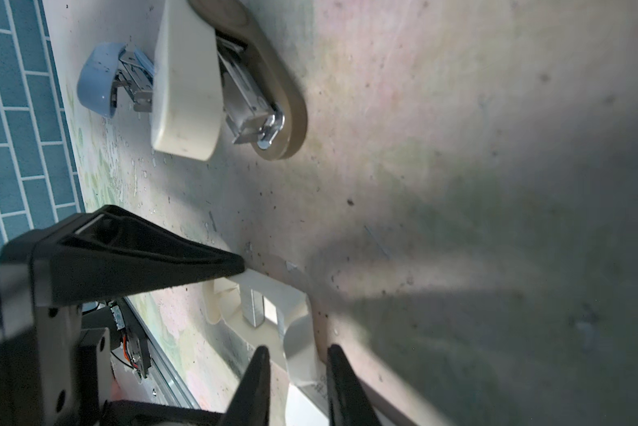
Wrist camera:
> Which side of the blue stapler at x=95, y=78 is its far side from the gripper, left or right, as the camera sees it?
left
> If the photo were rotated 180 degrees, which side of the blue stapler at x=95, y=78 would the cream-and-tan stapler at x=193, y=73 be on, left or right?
left
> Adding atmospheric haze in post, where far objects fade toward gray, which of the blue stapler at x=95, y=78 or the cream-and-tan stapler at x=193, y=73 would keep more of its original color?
the cream-and-tan stapler
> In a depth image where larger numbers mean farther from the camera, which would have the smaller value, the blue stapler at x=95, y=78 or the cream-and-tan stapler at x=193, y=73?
the cream-and-tan stapler
